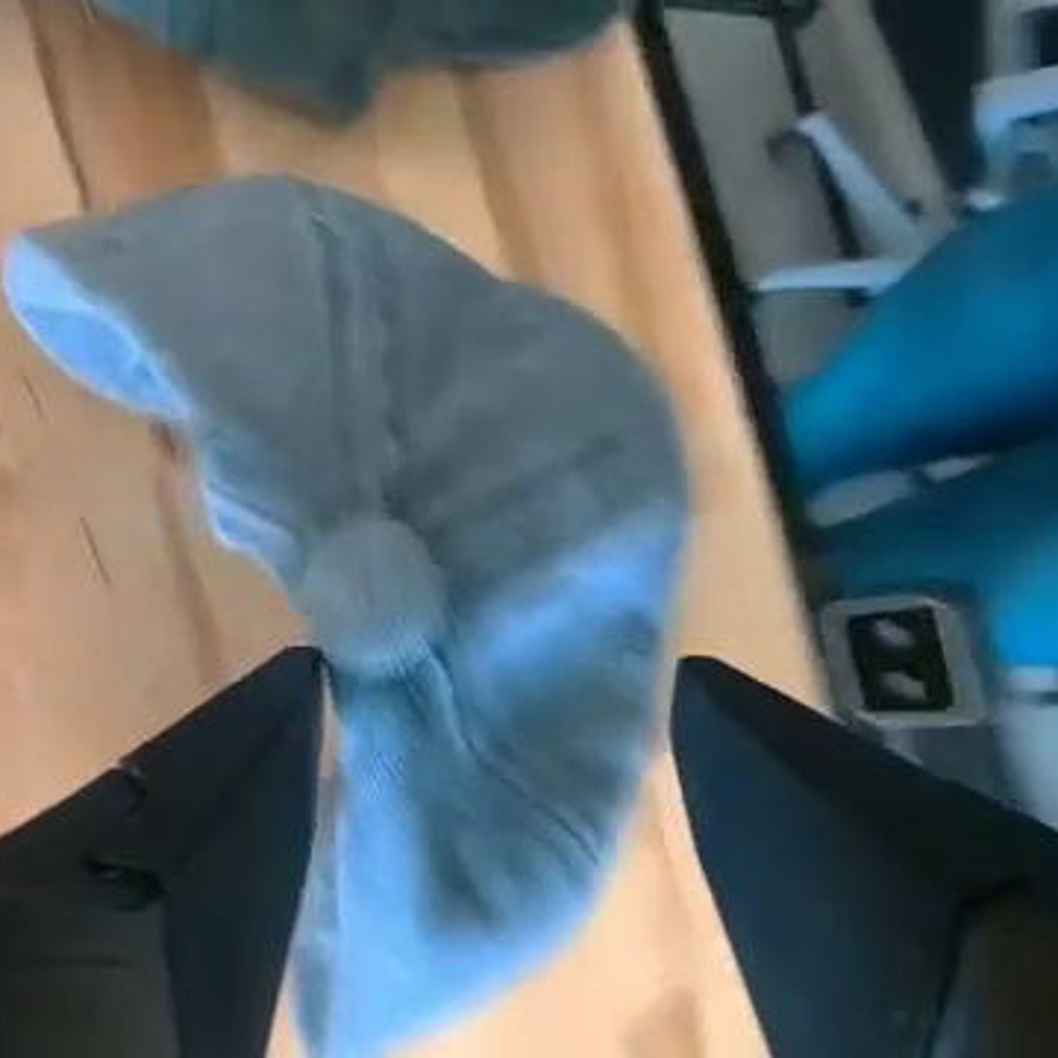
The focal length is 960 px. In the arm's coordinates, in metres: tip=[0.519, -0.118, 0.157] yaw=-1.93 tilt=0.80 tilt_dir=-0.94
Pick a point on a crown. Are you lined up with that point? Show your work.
Crown: pixel (430, 559)
Spot straight below the gripper: (438, 722)
Gap right in the picture ~ -0.004 m
Gap up in the picture ~ 0.021 m
Picture right, in the arm's axes = (cos(yaw), sin(yaw)) = (cos(-1.93), sin(-1.93)) = (-0.352, -0.936)
Picture up, in the arm's axes = (-sin(yaw), cos(yaw)) = (0.936, -0.352)
Move = gap right * picture right + gap up * picture up = -0.004 * (-0.352, -0.936) + 0.021 * (0.936, -0.352) = (0.021, -0.004) m
New position = tip + move = (0.519, -0.118) + (0.021, -0.004) = (0.540, -0.122) m
Length of the move = sqrt(0.021**2 + (-0.004)**2) = 0.021 m
Lined up (within 0.02 m)? 0.021 >= 0.02, so no
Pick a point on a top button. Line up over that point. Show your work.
Top button: pixel (371, 574)
Spot straight below the gripper: (438, 722)
Gap right in the picture ~ -0.012 m
Gap up in the picture ~ 0.018 m
Picture right, in the arm's axes = (cos(yaw), sin(yaw)) = (cos(-1.93), sin(-1.93)) = (-0.352, -0.936)
Picture up, in the arm's axes = (-sin(yaw), cos(yaw)) = (0.936, -0.352)
Move = gap right * picture right + gap up * picture up = -0.012 * (-0.352, -0.936) + 0.018 * (0.936, -0.352) = (0.021, 0.005) m
New position = tip + move = (0.519, -0.118) + (0.021, 0.005) = (0.540, -0.113) m
Length of the move = sqrt(0.021**2 + 0.005**2) = 0.022 m
Lined up already (within 0.02 m)? 0.022 >= 0.02, so no
